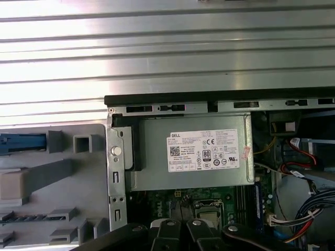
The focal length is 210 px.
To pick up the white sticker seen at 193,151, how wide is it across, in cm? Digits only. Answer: 4.2
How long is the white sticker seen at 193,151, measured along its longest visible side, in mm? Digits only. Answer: 76
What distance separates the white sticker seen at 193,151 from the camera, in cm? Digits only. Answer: 22.2
